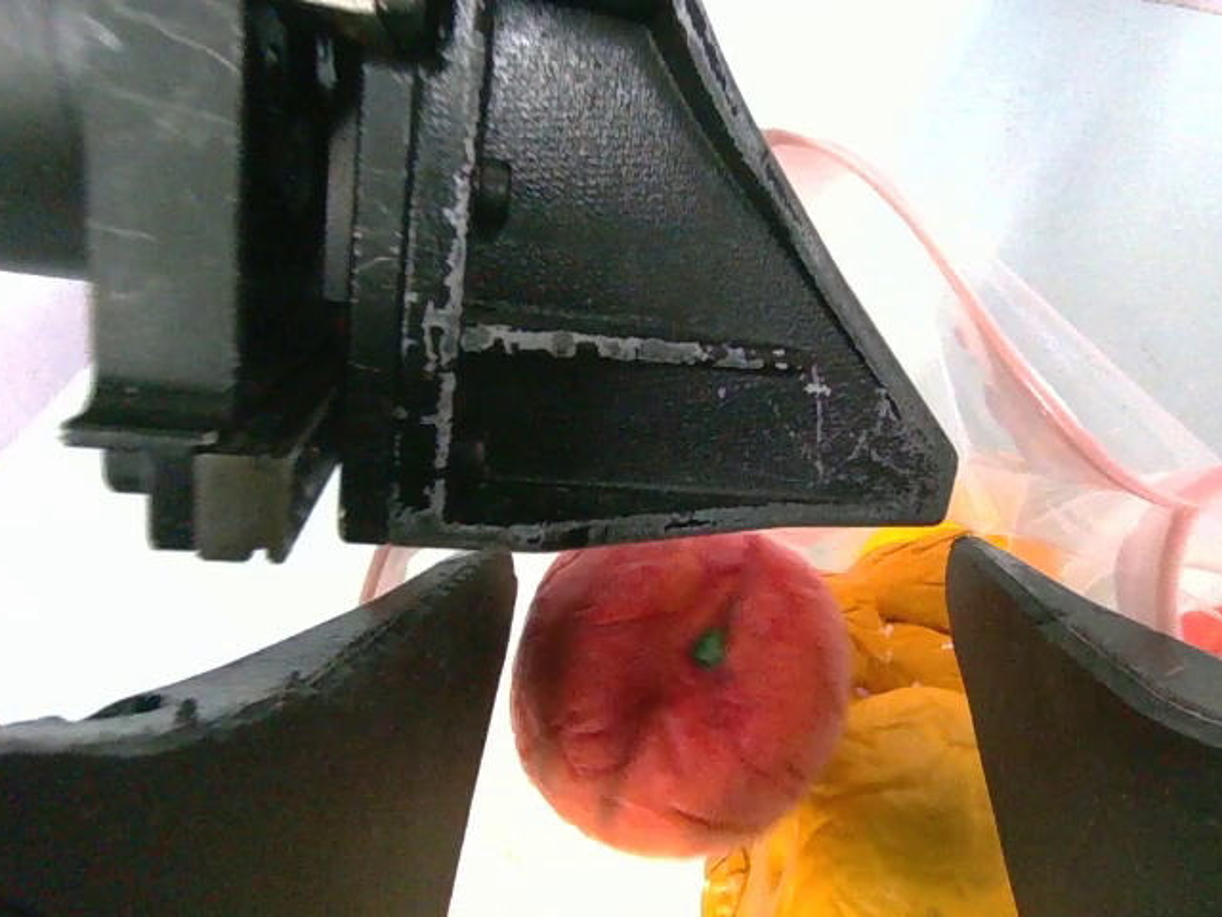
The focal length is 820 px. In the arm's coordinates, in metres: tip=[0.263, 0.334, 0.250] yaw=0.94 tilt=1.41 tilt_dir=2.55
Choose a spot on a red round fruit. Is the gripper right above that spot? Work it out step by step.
Red round fruit: at (680, 690)
Spot straight below the gripper: (729, 556)
Gap right in the picture ≈ -0.007 m
Gap up in the picture ≈ -0.024 m
Picture right, in the arm's axes = (cos(yaw), sin(yaw)) = (cos(0.94), sin(0.94)) = (0.590, 0.808)
Picture up, in the arm's axes = (-sin(yaw), cos(yaw)) = (-0.808, 0.590)
Move = gap right · picture right + gap up · picture up = -0.007 · (0.590, 0.808) + (-0.024) · (-0.808, 0.590) = (0.015, -0.020) m
Goal = tip + move = (0.263, 0.334) + (0.015, -0.020) = (0.278, 0.314) m
Distance to move = √(0.015² + (-0.020)²) = 0.025 m
Lined up (within 0.02 m)? 0.025 ≥ 0.02, so no
